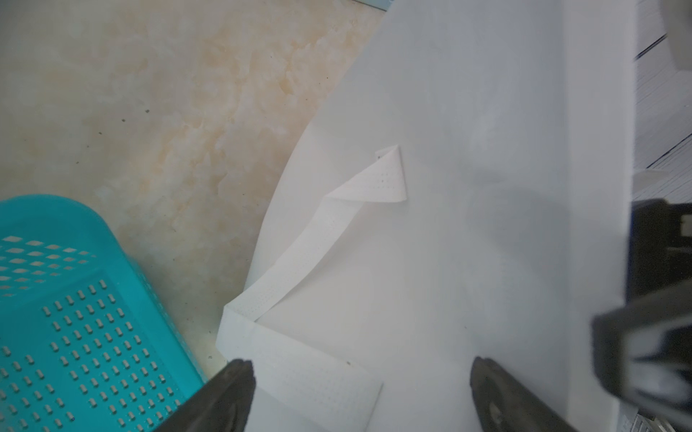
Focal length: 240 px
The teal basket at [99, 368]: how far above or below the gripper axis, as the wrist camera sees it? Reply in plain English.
I'd say 0.129 m down.
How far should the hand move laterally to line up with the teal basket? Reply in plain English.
From here, 0.243 m left.
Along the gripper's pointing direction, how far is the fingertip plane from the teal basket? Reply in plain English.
Roughly 0.086 m ahead of the tips.
